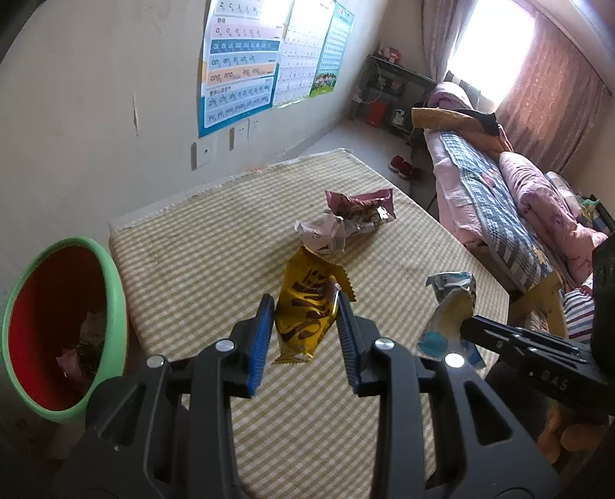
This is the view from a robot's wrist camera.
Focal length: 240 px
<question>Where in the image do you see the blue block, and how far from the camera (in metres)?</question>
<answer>I can't see the blue block here.</answer>
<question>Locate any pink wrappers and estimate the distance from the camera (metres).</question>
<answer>(x=348, y=223), 0.34 metres</answer>
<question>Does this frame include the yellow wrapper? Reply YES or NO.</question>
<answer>YES.</answer>
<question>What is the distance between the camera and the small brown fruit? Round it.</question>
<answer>I can't see the small brown fruit here.</answer>
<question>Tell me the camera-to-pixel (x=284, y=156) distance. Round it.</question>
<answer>Around 1.25 metres.</answer>
